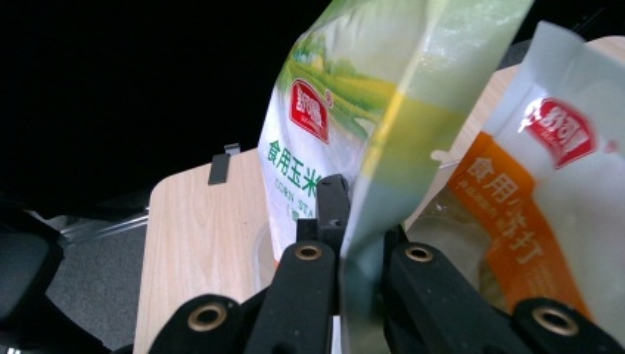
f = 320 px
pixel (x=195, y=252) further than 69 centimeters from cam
No.

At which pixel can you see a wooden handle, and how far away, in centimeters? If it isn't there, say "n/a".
n/a

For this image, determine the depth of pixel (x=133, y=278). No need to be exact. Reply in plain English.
107 centimeters, roughly.

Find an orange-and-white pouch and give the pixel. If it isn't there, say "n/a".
(x=531, y=192)

